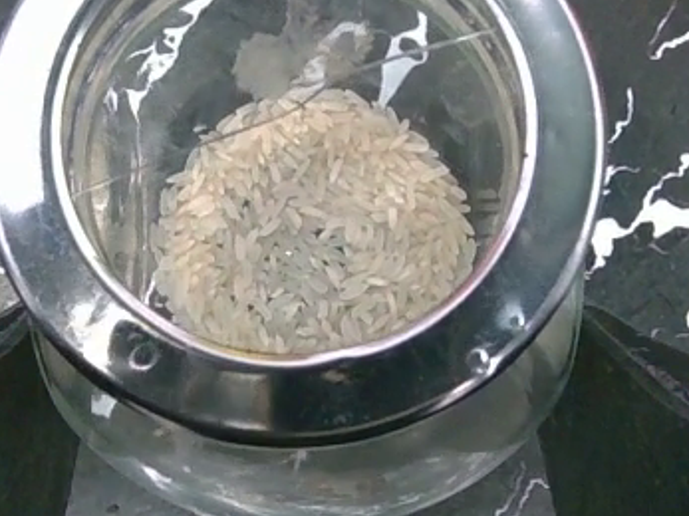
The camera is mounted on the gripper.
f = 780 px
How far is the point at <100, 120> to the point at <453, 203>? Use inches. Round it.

2 inches

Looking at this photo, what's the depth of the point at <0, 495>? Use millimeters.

102 millimeters

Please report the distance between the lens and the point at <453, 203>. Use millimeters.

103 millimeters

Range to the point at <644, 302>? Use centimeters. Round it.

19 centimeters

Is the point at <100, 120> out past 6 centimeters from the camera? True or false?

true

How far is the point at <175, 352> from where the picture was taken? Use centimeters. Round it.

8 centimeters

